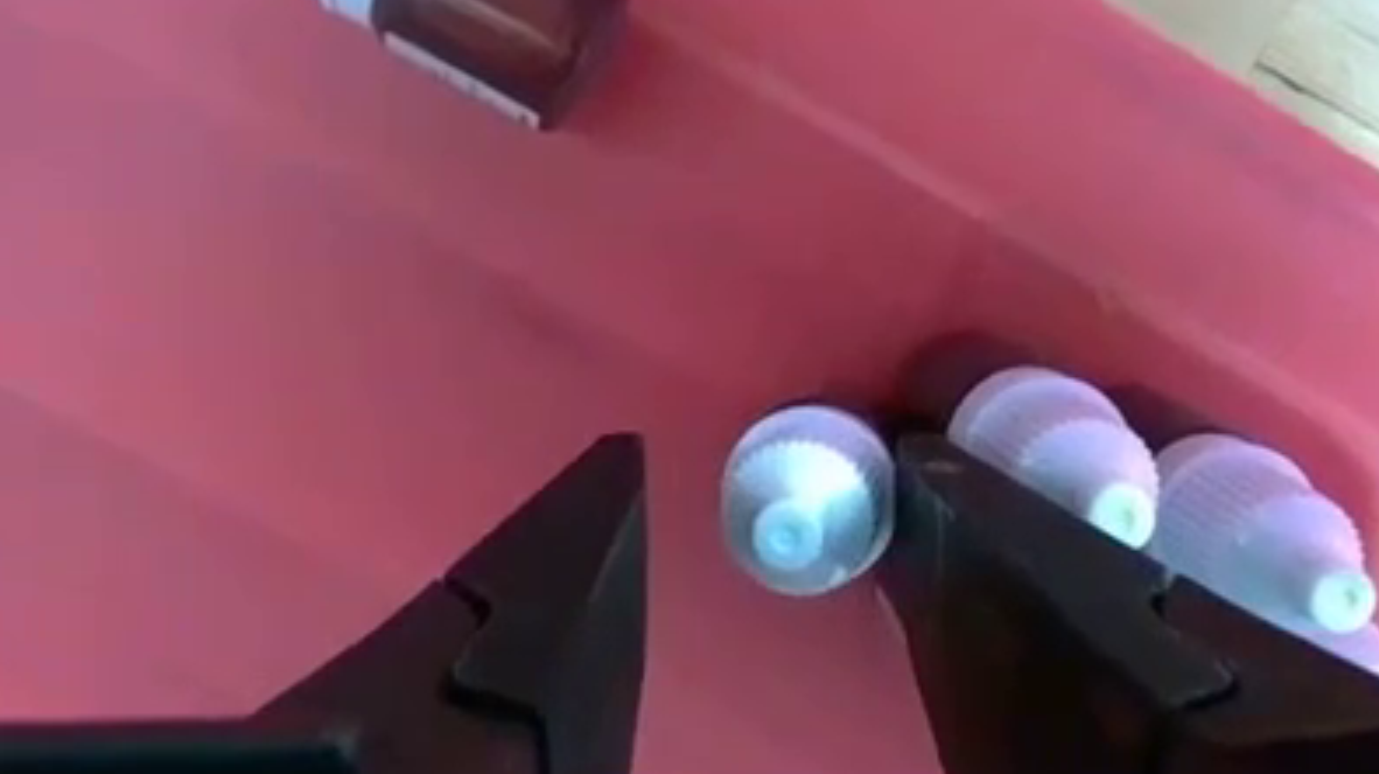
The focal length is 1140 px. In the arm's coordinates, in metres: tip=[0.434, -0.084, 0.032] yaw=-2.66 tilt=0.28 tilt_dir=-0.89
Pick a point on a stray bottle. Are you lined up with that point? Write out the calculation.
Stray bottle: at (488, 5)
Where the gripper would land: (786, 477)
Error right in the image ≈ -0.031 m
Error up in the image ≈ 0.048 m
Image right, in the arm's axes = (cos(yaw), sin(yaw)) = (cos(-2.66), sin(-2.66)) = (-0.886, -0.463)
Image up, in the arm's axes = (-sin(yaw), cos(yaw)) = (0.463, -0.886)
Move = error right × image right + error up × image up = -0.031 × (-0.886, -0.463) + 0.048 × (0.463, -0.886) = (0.050, -0.028) m
New position = tip + move = (0.434, -0.084) + (0.050, -0.028) = (0.484, -0.112) m
Distance to move = √(0.050² + (-0.028)²) = 0.057 m
Lined up (within 0.02 m)? 0.057 ≥ 0.02, so no
